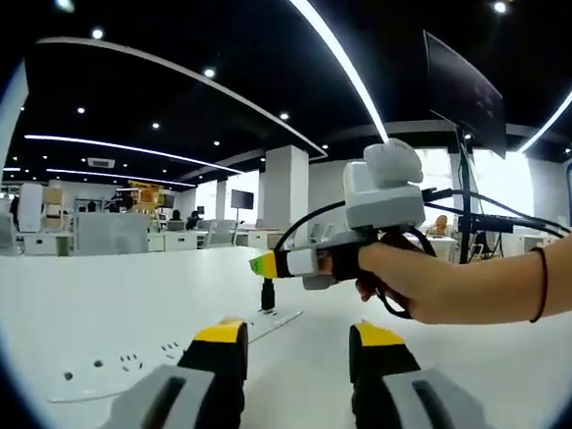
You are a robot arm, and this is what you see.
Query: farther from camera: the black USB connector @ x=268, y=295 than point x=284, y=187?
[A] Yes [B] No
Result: B
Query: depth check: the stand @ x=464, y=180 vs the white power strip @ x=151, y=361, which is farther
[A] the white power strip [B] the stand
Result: B
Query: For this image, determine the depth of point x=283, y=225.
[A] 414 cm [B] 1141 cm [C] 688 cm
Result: A
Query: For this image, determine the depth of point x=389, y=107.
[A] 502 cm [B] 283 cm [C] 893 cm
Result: B
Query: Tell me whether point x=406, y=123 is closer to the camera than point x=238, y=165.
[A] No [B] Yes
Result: B
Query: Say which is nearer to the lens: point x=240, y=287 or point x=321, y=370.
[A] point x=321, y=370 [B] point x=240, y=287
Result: A
